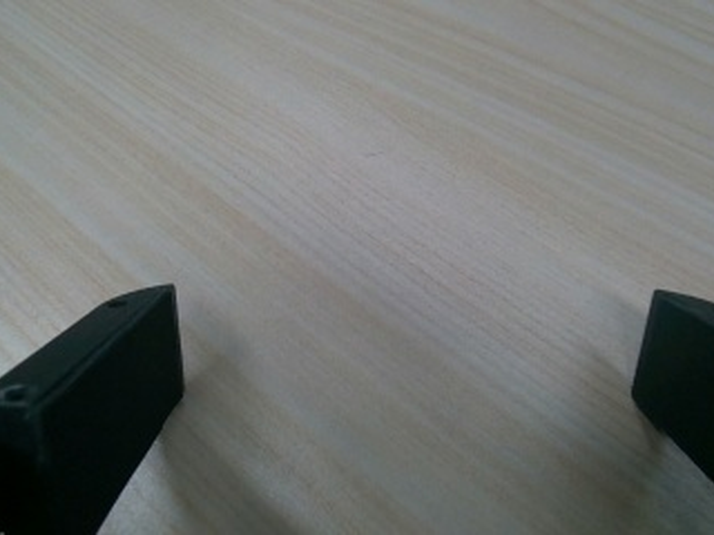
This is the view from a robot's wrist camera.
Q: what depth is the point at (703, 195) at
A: 12.3 centimetres.
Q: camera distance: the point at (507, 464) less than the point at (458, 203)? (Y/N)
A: Y.
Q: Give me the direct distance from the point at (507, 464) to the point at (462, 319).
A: 3.1 centimetres.
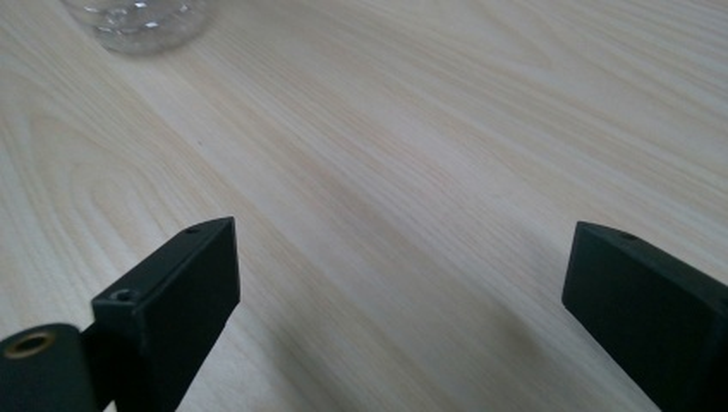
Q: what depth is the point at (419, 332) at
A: 11.3 centimetres.
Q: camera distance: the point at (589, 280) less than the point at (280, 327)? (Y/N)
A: Y.
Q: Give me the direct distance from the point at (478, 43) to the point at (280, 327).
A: 14.5 centimetres.
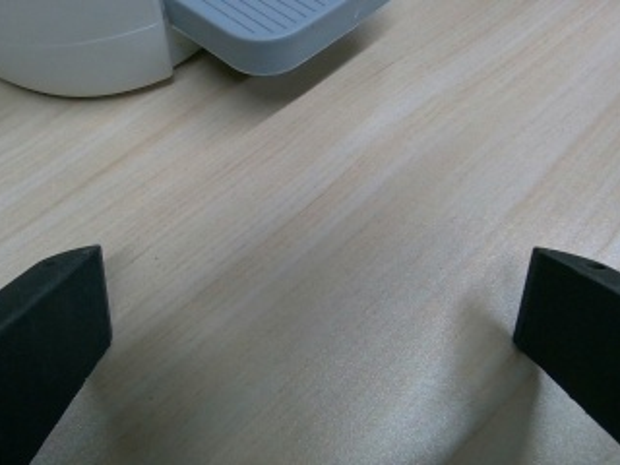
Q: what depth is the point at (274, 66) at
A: 10.6 centimetres.
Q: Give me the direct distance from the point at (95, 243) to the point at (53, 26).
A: 5.4 centimetres.
